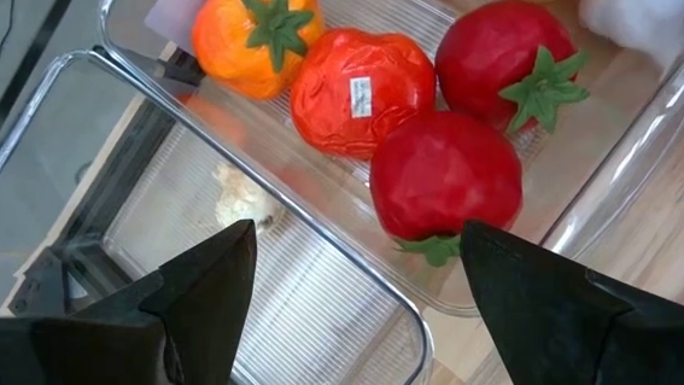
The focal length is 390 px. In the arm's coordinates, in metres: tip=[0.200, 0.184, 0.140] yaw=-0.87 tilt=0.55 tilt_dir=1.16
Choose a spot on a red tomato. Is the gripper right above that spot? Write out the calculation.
Red tomato: pixel (361, 91)
Where the gripper would land: (386, 234)
Gap right in the picture ≈ -0.012 m
Gap up in the picture ≈ 0.071 m
Picture right, in the arm's axes = (cos(yaw), sin(yaw)) = (cos(-0.87), sin(-0.87)) = (0.645, -0.764)
Picture up, in the arm's axes = (-sin(yaw), cos(yaw)) = (0.764, 0.645)
Move = gap right * picture right + gap up * picture up = -0.012 * (0.645, -0.764) + 0.071 * (0.764, 0.645) = (0.047, 0.055) m
Goal = tip + move = (0.200, 0.184) + (0.047, 0.055) = (0.247, 0.239) m
Length of the move = sqrt(0.047^2 + 0.055^2) = 0.072 m
Lined up (within 0.02 m)? 0.072 >= 0.02, so no
